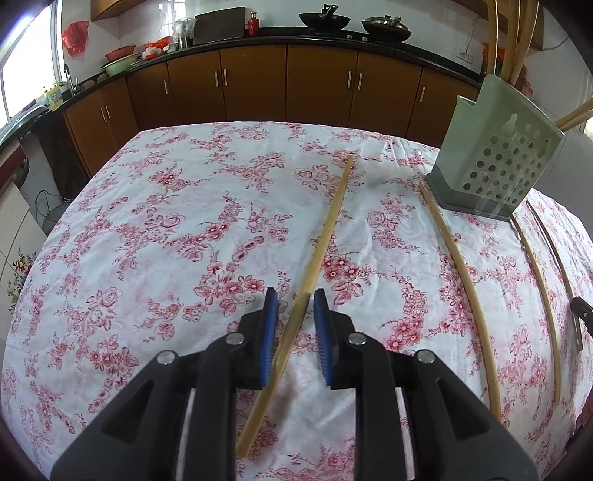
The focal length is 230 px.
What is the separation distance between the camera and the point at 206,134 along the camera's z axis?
259 mm

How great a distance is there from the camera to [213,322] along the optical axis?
0.115m

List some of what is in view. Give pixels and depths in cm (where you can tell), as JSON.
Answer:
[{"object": "floral tablecloth", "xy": [166, 229], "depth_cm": 15.5}, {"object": "perforated green utensil holder", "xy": [496, 163]}]

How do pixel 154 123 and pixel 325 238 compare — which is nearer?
pixel 325 238

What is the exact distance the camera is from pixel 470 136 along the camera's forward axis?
13.3 centimetres

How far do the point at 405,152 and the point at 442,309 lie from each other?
20.6cm

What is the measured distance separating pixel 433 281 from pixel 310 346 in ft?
0.315

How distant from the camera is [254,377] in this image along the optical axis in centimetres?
6.6

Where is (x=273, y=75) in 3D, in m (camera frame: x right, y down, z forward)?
(-0.119, -0.897, 0.985)

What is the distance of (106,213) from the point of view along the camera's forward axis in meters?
0.165

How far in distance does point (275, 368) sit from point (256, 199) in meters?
0.126

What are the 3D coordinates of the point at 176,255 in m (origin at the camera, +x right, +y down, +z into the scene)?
(-0.082, 0.010, 0.141)

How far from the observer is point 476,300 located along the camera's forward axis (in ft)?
0.394

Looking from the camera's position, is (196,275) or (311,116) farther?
(311,116)

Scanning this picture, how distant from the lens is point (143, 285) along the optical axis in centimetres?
12.5

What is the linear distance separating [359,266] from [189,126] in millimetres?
306

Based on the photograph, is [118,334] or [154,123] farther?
[154,123]

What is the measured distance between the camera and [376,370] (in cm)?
6.1
